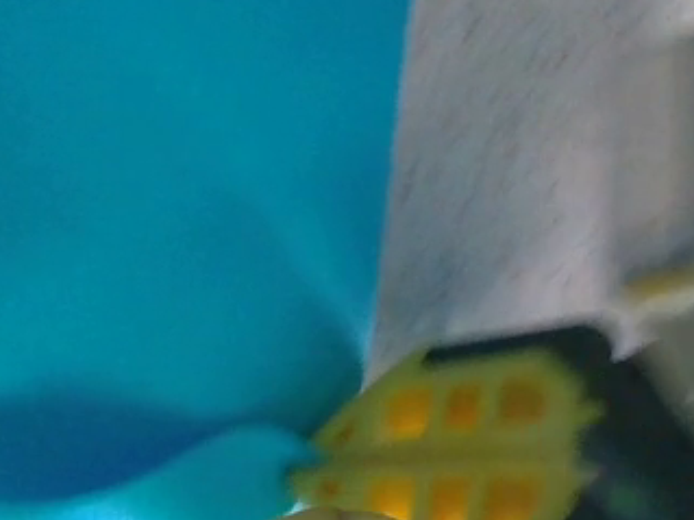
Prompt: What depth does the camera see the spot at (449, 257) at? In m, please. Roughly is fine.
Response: About 0.21 m.

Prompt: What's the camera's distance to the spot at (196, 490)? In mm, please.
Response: About 155 mm.

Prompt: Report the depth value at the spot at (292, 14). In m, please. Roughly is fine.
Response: About 0.16 m.

